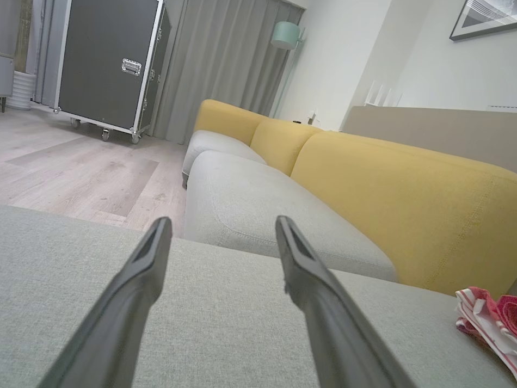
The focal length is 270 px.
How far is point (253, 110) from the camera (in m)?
3.571
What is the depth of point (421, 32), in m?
1.655
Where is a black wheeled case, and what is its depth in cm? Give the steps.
Position in the image: (113, 62)
Opposite edges: (63, 57), (149, 71)
Size in pixels = √((149 - 63)² + (71 - 57)²) = 87 px
Real size ≈ 70.9 cm
Distance = focal length × real size / size in pixels = 270 × 70.9 / 87 = 220.0 cm
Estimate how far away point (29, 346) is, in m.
0.189
